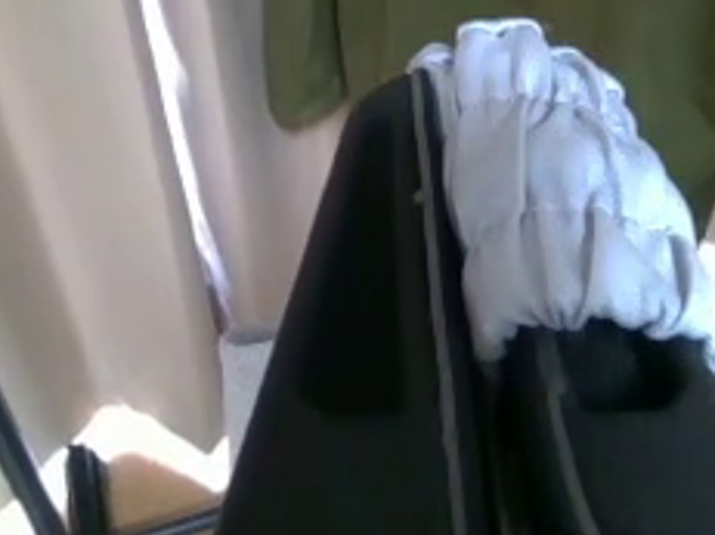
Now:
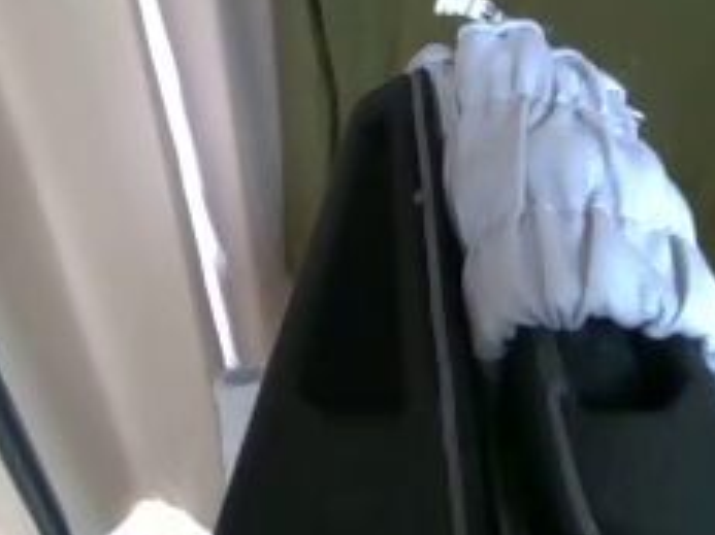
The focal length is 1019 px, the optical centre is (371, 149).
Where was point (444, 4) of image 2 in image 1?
out of view
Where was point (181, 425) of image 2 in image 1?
[143, 306]
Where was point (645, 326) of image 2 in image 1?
on the gripper
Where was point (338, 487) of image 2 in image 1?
on the gripper
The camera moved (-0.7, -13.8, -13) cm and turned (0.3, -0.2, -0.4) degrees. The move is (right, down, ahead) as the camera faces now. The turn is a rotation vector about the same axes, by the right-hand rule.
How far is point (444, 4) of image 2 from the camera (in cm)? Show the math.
Same point in image 1: out of view, so can't triangulate
Estimated depth ≈ 59.1 cm
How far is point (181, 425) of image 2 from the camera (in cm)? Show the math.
Same point in image 1: (143, 306)
Lens distortion: small
With the camera's turn undone = (143, 306) rotated by (-0.3, 0.2, 0.4) degrees = (145, 310)
Parallax in y = 310 - 425 = -115 px
Pixels from centre = 310 - 149 = 161 px
Depth = (focal length * move down - pixels from centre * move ahead) / parallax = (1019 * (-13.8) - 161 * (-13)) / (-115) = (-14062.2 - (-2093)) / (-115) = -11969.2 / (-115) = 104.1 cm
